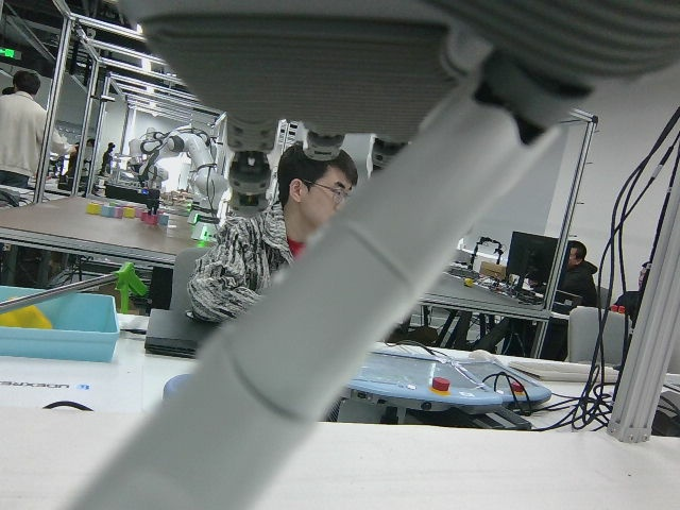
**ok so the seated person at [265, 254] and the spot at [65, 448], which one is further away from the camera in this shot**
The seated person at [265, 254].

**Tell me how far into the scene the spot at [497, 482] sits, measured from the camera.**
Approx. 58.3 centimetres.

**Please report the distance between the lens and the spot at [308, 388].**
Approx. 7.6 centimetres.

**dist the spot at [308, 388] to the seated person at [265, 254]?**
Approx. 128.7 centimetres.

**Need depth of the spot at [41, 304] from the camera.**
Approx. 90.8 centimetres.

